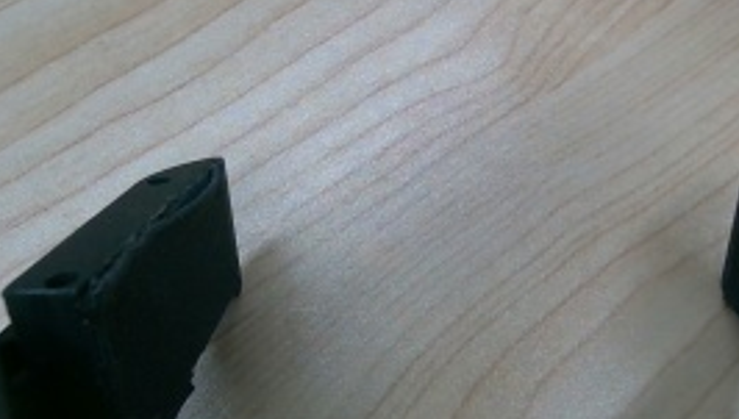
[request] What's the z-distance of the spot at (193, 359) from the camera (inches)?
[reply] 3.2 in
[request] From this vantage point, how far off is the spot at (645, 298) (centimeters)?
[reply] 9.4 cm
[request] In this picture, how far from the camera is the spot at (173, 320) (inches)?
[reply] 3.1 in
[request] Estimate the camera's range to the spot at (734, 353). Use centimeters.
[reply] 8.9 cm
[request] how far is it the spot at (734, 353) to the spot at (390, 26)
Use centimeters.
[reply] 8.6 cm
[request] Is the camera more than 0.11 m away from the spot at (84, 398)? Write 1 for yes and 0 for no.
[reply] 0
